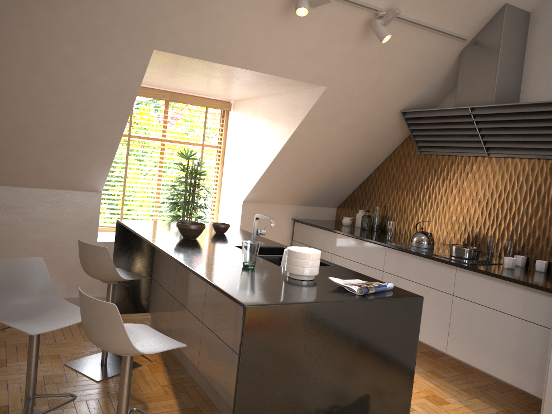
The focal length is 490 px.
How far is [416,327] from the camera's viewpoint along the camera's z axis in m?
2.49

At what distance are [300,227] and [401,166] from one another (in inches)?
50.5

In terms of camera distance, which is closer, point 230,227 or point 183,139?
point 230,227

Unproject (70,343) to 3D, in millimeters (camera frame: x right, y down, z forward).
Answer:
(-1542, 1027, 3756)

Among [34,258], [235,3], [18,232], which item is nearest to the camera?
[34,258]

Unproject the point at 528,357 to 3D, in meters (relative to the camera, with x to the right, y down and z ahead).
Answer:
(1.59, 0.94, 3.15)

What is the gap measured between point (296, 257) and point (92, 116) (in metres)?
2.14

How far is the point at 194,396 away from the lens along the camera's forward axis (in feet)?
10.3

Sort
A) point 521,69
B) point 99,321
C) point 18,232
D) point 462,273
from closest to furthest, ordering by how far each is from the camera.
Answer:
point 99,321 < point 462,273 < point 521,69 < point 18,232

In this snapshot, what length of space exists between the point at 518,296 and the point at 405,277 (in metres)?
1.01

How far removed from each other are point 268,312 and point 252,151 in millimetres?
3298

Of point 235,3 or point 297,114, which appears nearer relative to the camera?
point 235,3

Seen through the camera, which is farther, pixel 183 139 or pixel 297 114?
pixel 183 139

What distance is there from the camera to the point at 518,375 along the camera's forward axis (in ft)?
10.5

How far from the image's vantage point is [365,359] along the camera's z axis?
2.35 m

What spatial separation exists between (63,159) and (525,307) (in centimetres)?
361

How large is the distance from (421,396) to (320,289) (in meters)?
1.64

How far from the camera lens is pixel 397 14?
3.45 m

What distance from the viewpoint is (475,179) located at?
14.0 ft

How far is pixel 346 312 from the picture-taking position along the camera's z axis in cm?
226

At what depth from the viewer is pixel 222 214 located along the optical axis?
18.9ft

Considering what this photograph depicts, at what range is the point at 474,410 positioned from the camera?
3388mm

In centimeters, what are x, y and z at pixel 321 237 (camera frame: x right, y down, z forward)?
(47, 32, 514)
